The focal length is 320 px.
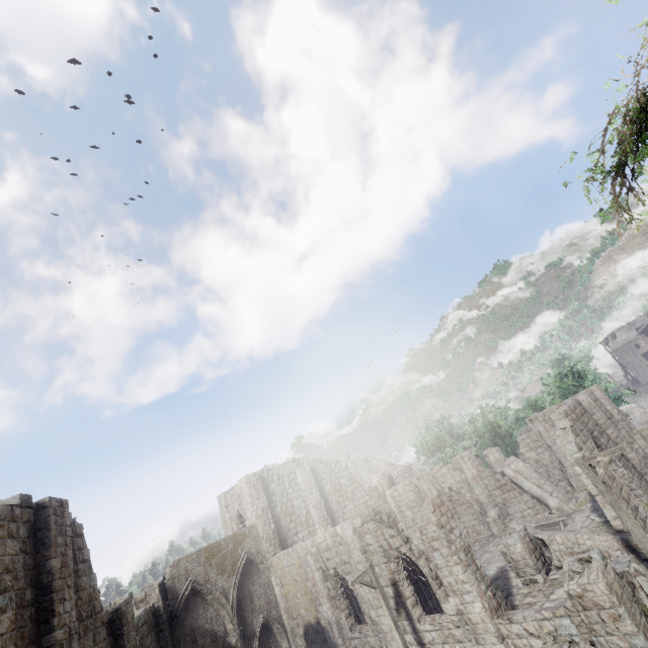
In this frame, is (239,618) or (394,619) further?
(239,618)

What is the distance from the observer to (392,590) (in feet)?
52.8

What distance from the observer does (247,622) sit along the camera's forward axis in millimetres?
20562

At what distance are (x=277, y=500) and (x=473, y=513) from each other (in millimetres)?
16530

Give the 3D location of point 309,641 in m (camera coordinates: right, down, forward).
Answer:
(-0.93, 20.10, 20.52)

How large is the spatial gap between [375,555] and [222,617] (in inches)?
439

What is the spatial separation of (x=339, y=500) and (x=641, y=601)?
2200 centimetres

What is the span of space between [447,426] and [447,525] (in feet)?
107

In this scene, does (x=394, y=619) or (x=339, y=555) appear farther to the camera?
(x=339, y=555)

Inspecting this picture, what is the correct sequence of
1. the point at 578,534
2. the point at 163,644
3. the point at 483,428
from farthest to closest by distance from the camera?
the point at 483,428
the point at 163,644
the point at 578,534

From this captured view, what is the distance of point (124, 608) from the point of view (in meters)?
14.3

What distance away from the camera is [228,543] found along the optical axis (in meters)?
22.5

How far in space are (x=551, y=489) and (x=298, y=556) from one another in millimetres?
18445

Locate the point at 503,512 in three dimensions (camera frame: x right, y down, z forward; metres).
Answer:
(14.14, 14.85, 25.48)

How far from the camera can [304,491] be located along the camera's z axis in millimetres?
28312

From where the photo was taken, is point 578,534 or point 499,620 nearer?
point 499,620

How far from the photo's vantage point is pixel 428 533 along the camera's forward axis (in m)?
14.4

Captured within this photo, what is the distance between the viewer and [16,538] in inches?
402

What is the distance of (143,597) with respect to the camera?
1800cm

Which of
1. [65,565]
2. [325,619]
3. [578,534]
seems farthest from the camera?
[325,619]

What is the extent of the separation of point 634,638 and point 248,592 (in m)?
20.5

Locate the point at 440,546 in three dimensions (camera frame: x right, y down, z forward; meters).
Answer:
(5.06, 9.61, 14.01)

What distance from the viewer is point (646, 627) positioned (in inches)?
391
